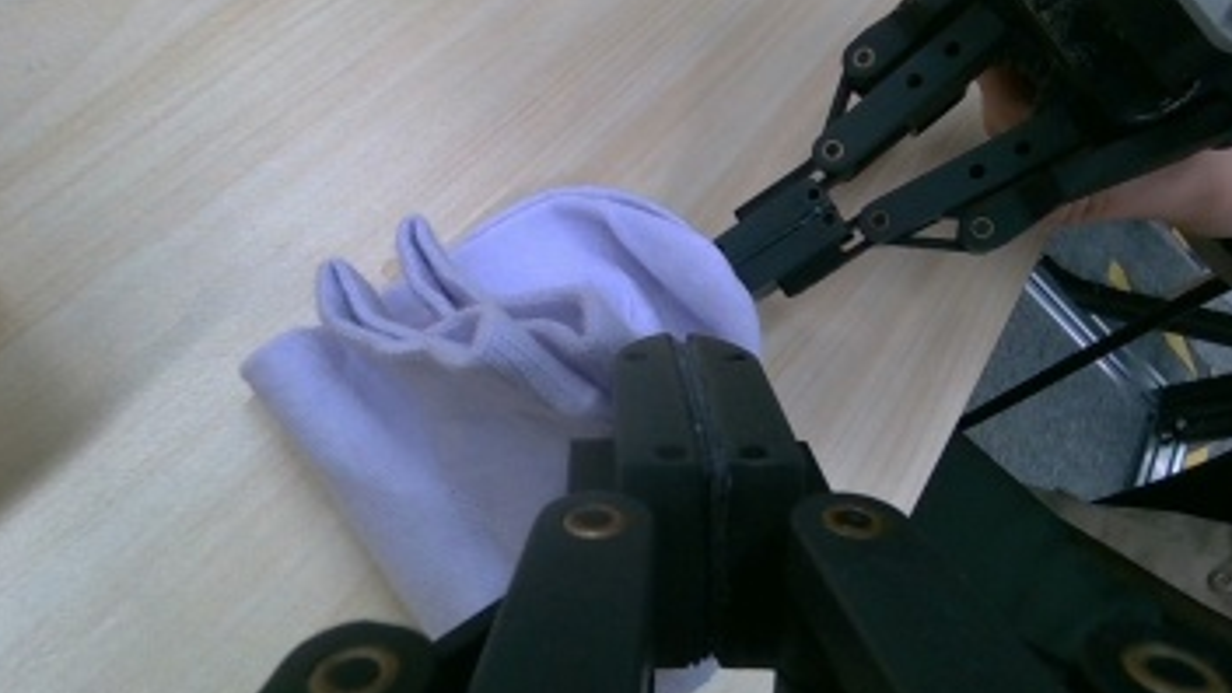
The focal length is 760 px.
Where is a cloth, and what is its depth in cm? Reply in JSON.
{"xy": [432, 393], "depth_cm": 13.5}
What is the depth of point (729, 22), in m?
0.246
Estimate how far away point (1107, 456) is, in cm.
127.7
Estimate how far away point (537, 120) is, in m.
0.207
